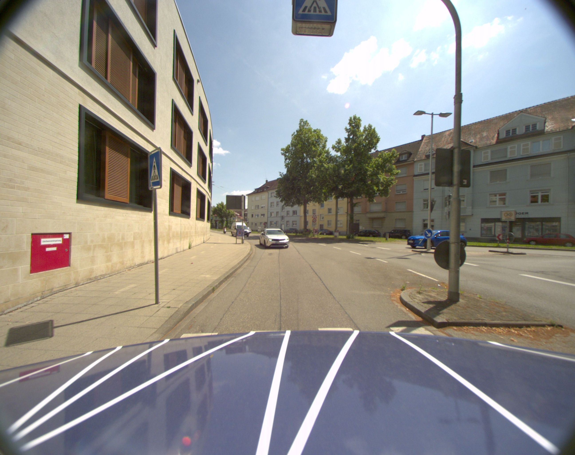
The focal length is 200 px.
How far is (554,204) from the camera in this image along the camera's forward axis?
2418 centimetres

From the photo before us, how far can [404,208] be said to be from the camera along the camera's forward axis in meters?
36.4

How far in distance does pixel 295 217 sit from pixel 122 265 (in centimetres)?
5202

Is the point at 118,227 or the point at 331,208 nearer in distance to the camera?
the point at 118,227

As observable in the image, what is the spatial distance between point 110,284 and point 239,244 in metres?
12.4

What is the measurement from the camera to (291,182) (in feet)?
105

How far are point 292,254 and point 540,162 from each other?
3480 centimetres

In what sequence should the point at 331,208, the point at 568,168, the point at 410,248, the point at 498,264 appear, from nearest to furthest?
the point at 498,264
the point at 410,248
the point at 568,168
the point at 331,208

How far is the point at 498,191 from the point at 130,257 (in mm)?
40325

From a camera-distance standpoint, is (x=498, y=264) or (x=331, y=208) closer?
(x=498, y=264)

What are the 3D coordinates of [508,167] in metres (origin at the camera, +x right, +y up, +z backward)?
(29.26, 8.23, -26.88)

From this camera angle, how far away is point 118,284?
519cm

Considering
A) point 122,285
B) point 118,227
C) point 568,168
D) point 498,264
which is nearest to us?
point 122,285

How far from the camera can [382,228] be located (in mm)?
39007

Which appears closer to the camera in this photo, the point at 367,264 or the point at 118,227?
the point at 118,227

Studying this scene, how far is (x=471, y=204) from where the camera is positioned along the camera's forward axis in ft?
94.9

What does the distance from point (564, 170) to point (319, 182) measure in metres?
28.3

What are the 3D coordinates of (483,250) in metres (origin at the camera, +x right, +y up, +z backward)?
(13.78, -1.47, -14.29)

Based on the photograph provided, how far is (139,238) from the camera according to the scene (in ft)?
22.0

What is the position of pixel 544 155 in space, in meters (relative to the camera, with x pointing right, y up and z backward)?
(30.98, 9.00, -24.45)

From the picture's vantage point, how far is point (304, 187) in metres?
27.9

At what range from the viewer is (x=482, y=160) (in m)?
28.8

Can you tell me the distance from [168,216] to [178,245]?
1818 millimetres
